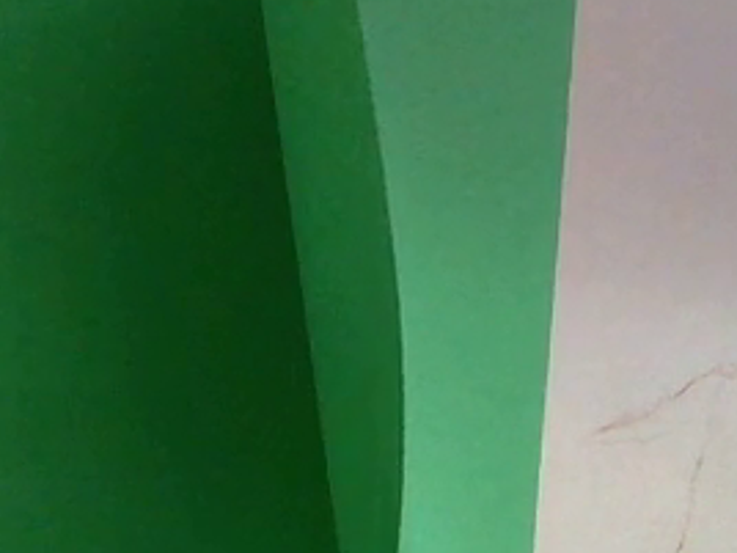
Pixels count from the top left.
> Has the point at (9, 240) got more than 8 inches of space between it and the camera?
Nope.
> Where along the depth axis is the point at (334, 254), counting from the camera, in inches?
4.1 inches.
> How far into the scene is the point at (276, 315), counting from the camera, in inches?
4.9 inches.
